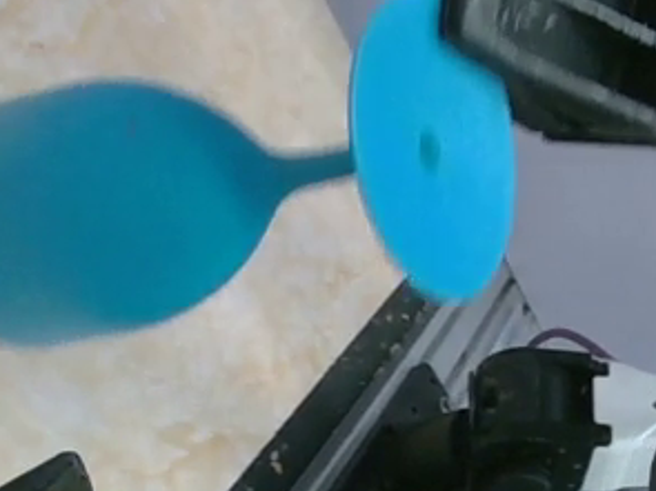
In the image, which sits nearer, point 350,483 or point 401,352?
point 350,483

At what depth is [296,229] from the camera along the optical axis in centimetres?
64.8

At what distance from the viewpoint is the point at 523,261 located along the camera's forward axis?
88.0 centimetres

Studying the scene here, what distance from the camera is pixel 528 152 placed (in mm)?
837

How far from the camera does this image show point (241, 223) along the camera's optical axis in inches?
10.90

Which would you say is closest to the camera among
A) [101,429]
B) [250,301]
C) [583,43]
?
[583,43]

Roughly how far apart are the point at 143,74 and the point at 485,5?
0.369 m

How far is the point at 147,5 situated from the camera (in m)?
0.603

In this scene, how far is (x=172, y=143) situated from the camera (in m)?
0.275

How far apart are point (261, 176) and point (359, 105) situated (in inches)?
2.52

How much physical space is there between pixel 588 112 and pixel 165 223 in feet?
0.405

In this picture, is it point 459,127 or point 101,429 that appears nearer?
point 459,127

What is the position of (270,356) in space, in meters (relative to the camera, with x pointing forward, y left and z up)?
(0.580, 0.034, -0.068)

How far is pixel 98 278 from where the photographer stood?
0.282 meters

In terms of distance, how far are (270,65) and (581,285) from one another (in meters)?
0.358

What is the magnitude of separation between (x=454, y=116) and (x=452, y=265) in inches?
1.49

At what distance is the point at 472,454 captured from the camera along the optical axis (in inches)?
21.72

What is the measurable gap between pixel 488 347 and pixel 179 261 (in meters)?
0.562

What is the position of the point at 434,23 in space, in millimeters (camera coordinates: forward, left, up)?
(239, -26, 54)

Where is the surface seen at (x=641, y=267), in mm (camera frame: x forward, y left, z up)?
(832, -275, -20)

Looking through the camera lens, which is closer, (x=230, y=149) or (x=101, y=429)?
(x=230, y=149)

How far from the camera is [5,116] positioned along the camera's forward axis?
0.989 feet

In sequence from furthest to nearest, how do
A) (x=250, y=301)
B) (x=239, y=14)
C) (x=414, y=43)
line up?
1. (x=239, y=14)
2. (x=250, y=301)
3. (x=414, y=43)
